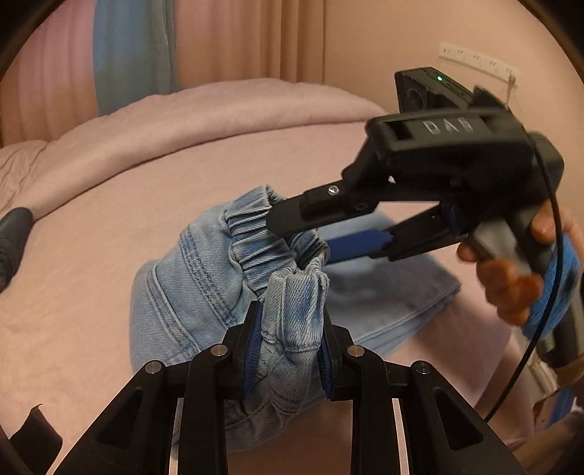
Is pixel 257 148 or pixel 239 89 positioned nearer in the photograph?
pixel 257 148

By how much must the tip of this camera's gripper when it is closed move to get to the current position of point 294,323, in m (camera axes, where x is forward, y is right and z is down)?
(-0.033, 0.002, -0.002)

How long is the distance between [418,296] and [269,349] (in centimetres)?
17.1

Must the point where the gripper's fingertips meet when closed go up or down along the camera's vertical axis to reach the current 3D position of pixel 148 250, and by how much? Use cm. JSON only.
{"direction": "up", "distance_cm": 3.4}

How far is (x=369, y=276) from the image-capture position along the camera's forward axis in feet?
0.724

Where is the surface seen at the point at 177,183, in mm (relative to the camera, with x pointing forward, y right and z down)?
(358, -201, -116)

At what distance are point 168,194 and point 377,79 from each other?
1.216 m

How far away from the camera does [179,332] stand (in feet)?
0.418

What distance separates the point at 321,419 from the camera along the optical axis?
0.132 meters

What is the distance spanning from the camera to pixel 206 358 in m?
0.071

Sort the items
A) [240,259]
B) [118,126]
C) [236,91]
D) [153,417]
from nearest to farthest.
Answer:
[153,417], [240,259], [118,126], [236,91]

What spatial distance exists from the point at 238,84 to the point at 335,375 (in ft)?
3.763

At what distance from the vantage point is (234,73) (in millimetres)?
959

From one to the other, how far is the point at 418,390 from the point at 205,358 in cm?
7.5

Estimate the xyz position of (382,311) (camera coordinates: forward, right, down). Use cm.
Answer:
(19.2, 8.4, 5.7)

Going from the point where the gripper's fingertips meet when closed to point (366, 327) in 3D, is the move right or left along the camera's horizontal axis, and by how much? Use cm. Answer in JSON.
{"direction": "right", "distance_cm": 6.5}

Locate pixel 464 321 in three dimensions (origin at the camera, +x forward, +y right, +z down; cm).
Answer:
(18.4, 18.7, 7.8)

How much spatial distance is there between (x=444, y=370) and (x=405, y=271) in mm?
114

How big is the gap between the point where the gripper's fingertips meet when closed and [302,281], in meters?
0.033

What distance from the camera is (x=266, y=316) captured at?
0.347 ft

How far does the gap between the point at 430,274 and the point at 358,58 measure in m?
1.353

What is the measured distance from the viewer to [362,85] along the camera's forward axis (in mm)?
1017

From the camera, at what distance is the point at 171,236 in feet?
0.863

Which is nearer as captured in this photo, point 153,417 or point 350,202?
point 153,417

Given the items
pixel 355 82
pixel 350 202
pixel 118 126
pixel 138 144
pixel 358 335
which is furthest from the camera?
pixel 355 82

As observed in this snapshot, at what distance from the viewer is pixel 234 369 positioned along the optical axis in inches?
2.80

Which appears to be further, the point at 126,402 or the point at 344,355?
the point at 344,355
